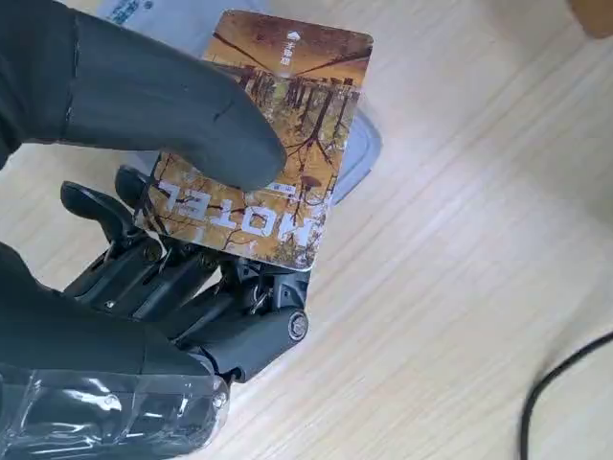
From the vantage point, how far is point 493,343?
0.242 metres

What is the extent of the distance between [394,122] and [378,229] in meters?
0.053

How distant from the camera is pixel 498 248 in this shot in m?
0.232

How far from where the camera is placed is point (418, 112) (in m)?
0.209

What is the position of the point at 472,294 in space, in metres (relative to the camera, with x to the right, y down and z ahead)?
(0.090, 0.035, 0.234)

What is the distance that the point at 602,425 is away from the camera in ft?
0.875

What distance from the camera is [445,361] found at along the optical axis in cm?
23.8

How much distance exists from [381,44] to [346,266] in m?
0.108

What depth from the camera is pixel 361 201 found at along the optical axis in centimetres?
20.9

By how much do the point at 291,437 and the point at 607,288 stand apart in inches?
7.86

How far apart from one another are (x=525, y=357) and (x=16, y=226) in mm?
278

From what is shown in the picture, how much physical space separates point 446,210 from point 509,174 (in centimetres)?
3.9

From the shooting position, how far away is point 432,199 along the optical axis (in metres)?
0.219

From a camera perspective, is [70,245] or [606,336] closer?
[70,245]

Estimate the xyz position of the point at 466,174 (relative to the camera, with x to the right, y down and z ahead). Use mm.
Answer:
(82, -29, 221)

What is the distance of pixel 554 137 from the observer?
22.8 centimetres

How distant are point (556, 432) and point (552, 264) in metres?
0.107

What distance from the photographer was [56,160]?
0.176 meters

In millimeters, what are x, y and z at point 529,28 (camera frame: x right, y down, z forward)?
(111, -101, 216)
